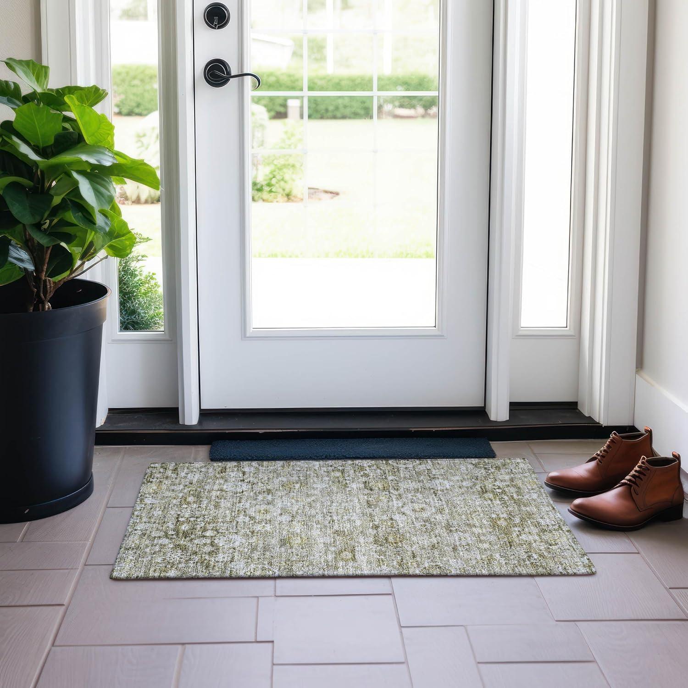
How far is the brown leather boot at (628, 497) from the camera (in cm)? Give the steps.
Endpoints: (568, 510), (682, 483)
Actual size ≈ 27.9 cm
Size in pixels = √((682 − 568)² + (510 − 483)²) = 117 px
Focal length ≈ 790 px
Distance from the camera = focal length × actual size / size in pixels = 790 × 27.9 / 117 = 188.4 cm
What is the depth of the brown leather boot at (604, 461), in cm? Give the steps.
Endpoints: (556, 490), (650, 429)
Actual size ≈ 29.4 cm
Size in pixels = √((650 − 556)² + (490 − 429)²) = 112 px
Distance from the camera = focal length × actual size / size in pixels = 790 × 29.4 / 112 = 207.4 cm
